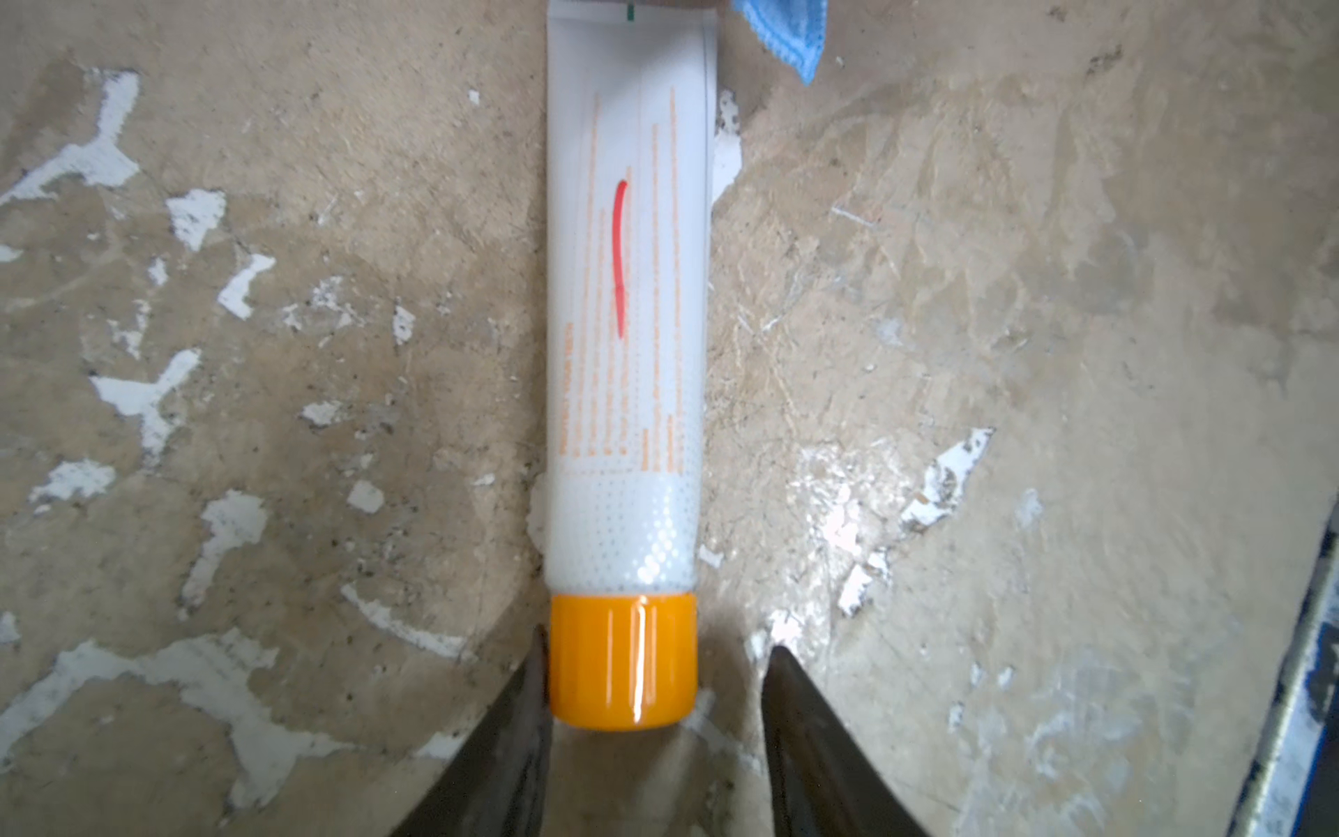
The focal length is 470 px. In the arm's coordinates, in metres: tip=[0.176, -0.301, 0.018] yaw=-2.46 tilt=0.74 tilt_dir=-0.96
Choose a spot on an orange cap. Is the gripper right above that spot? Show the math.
Orange cap: pixel (625, 640)
Spot straight below the gripper: (665, 677)
Offset right in the picture ~ -0.009 m
Offset up in the picture ~ 0.008 m
Picture right, in the arm's axes = (cos(yaw), sin(yaw)) = (cos(-2.46), sin(-2.46)) = (-0.777, -0.630)
Picture up, in the arm's axes = (-sin(yaw), cos(yaw)) = (0.630, -0.777)
Move = offset right * picture right + offset up * picture up = -0.009 * (-0.777, -0.630) + 0.008 * (0.630, -0.777) = (0.012, -0.001) m
New position = tip + move = (0.176, -0.301) + (0.012, -0.001) = (0.188, -0.302) m
Length of the move = sqrt(0.012**2 + (-0.001)**2) = 0.012 m
Lined up (within 0.02 m)? 0.012 < 0.02, so yes
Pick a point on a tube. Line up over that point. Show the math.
Tube: pixel (630, 56)
Spot straight below the gripper: (665, 677)
Offset right in the picture ~ -0.009 m
Offset up in the picture ~ 0.127 m
Picture right, in the arm's axes = (cos(yaw), sin(yaw)) = (cos(-2.46), sin(-2.46)) = (-0.777, -0.630)
Picture up, in the arm's axes = (-sin(yaw), cos(yaw)) = (0.630, -0.777)
Move = offset right * picture right + offset up * picture up = -0.009 * (-0.777, -0.630) + 0.127 * (0.630, -0.777) = (0.087, -0.093) m
New position = tip + move = (0.176, -0.301) + (0.087, -0.093) = (0.263, -0.394) m
Length of the move = sqrt(0.087**2 + (-0.093)**2) = 0.127 m
Lined up to begin with (within 0.02 m)? 0.127 >= 0.02, so no
